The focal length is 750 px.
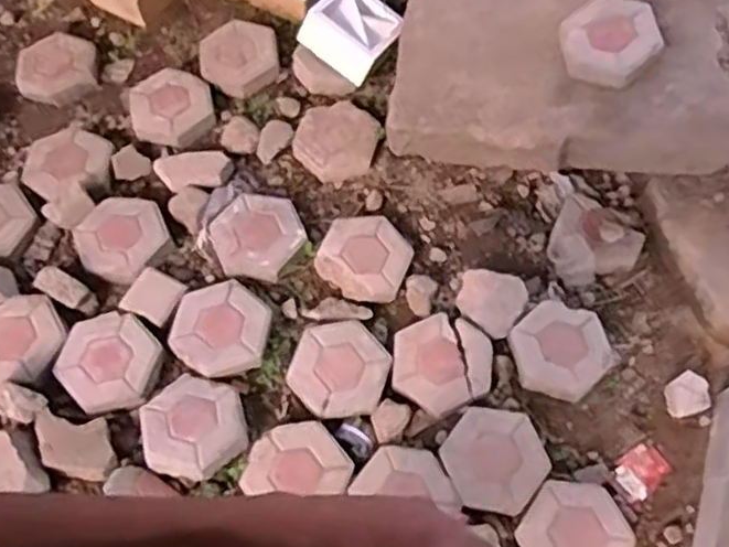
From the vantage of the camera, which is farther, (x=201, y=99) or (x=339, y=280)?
(x=201, y=99)

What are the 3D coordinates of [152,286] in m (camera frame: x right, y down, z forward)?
(-0.467, 0.028, 1.664)

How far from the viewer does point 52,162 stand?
1803 millimetres

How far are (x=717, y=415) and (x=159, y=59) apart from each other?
1.649 metres

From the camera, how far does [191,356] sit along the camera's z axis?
1.601 meters

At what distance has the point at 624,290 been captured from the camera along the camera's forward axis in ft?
5.748

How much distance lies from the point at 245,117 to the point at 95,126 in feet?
1.254

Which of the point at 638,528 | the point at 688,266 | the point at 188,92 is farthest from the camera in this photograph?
the point at 188,92

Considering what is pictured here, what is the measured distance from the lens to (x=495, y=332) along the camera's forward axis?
167.1 cm

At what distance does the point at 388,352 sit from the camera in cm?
159.2

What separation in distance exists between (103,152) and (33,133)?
0.812 ft

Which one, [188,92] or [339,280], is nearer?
[339,280]

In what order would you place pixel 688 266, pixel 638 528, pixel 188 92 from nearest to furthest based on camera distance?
pixel 638 528, pixel 688 266, pixel 188 92

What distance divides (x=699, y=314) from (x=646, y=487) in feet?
1.383

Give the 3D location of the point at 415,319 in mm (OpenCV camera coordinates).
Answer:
(114, 103, 1689)

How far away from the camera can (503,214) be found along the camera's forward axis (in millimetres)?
1822

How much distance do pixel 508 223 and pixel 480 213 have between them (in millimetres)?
73

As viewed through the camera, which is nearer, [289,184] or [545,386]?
[545,386]

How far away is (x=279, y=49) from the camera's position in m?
1.993

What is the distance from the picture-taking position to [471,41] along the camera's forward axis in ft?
5.913

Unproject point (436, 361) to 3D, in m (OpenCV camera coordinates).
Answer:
(0.154, 0.188, 1.619)

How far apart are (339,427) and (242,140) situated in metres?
0.761

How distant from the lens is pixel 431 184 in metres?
1.834
